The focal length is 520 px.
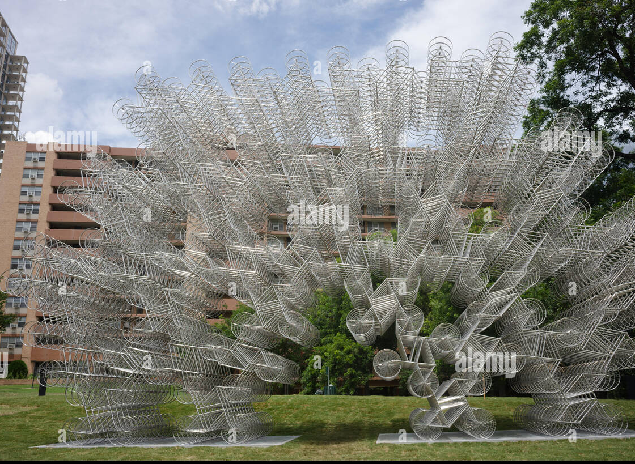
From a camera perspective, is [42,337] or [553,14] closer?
[42,337]

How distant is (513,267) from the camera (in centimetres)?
1320

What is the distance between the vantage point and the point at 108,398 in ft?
43.8

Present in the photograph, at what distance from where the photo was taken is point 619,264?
1368cm

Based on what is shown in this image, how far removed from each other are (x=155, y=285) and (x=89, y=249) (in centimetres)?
335

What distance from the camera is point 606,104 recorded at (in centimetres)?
2365

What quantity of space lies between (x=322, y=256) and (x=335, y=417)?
6.22 metres

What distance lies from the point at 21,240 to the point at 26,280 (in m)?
50.6

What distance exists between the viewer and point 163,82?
50.1 ft

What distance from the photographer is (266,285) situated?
44.4 feet

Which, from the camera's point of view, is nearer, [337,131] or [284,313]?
[284,313]

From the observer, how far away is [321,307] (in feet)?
90.0

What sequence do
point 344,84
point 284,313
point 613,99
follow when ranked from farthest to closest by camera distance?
1. point 613,99
2. point 344,84
3. point 284,313

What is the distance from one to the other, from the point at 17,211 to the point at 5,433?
51141mm

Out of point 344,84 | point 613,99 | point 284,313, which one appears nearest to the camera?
point 284,313

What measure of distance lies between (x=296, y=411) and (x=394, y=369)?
24.0 feet

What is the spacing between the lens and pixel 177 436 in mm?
13400

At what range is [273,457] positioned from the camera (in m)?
11.0

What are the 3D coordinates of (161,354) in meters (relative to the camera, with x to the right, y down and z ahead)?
(-4.13, 3.25, 13.62)

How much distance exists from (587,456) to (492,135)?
8.48 metres

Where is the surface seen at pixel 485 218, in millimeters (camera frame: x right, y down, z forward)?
(4810, -371, 14755)

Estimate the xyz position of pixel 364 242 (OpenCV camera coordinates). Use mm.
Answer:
(1180, 273, 12996)

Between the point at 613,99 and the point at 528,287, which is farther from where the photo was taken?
the point at 613,99
